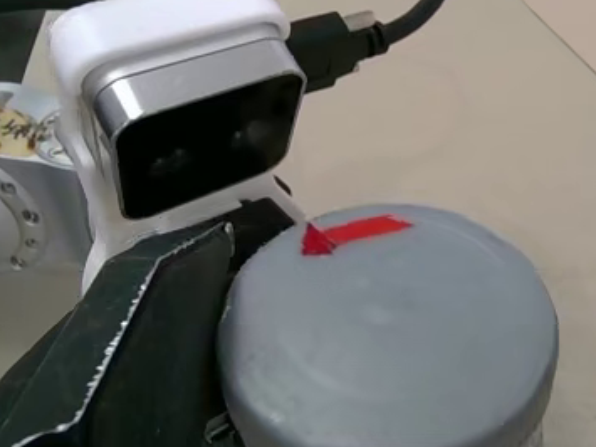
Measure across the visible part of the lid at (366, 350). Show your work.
Real size ≈ 4.5 cm
Opposite edges: (219, 350), (556, 350)
Size in the image = 556 - 219 = 337 px
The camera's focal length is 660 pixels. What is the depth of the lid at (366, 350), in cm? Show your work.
Distance from the camera = focal length × real size / size in the image = 660 × 4.5 / 337 = 8.8 cm
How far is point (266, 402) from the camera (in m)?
0.081
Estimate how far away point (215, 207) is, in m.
0.155
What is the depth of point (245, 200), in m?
0.164
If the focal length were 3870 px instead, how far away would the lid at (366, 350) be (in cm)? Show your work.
Distance from the camera = focal length × real size / size in the image = 3870 × 4.5 / 337 = 51.7 cm
